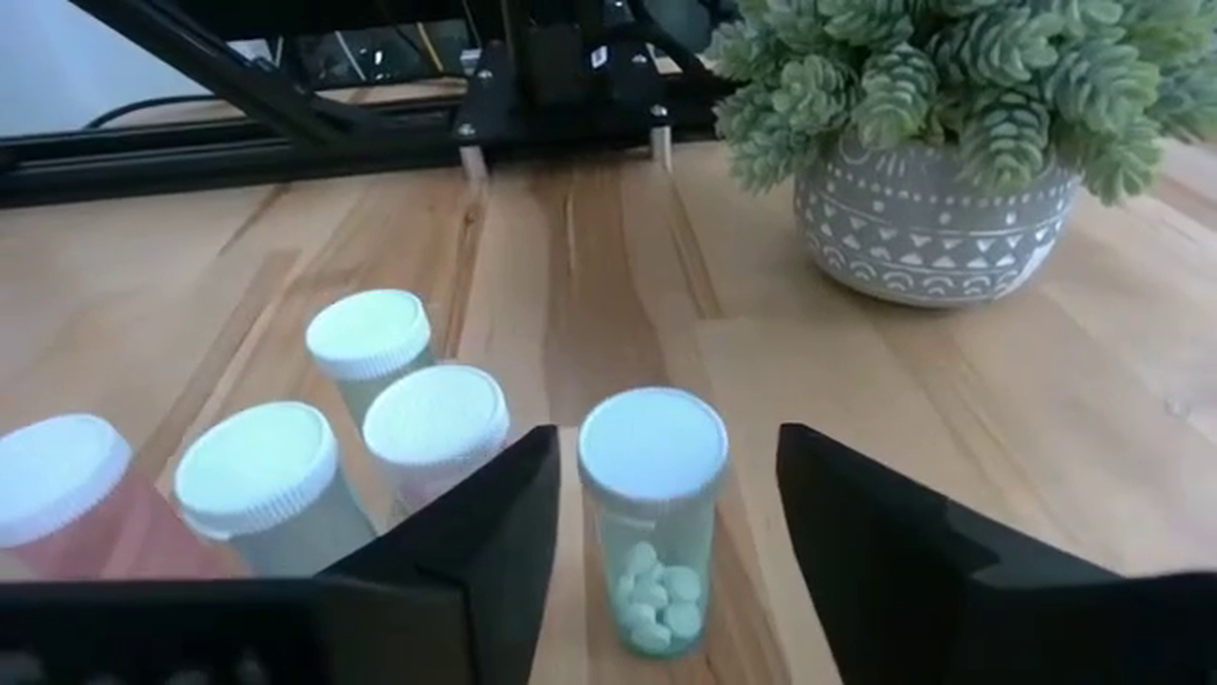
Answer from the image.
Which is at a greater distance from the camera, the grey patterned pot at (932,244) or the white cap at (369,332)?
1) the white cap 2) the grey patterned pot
2
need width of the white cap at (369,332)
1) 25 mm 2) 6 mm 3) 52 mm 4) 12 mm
1
